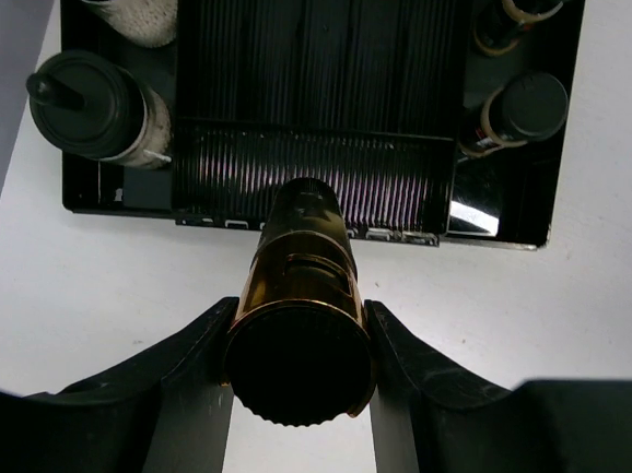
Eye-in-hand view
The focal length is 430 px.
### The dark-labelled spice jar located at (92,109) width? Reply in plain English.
About 5.9cm across.

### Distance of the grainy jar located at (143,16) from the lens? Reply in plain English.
It's roughly 30.5cm from the lens.

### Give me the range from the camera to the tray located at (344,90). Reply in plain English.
Maybe 35.1cm.

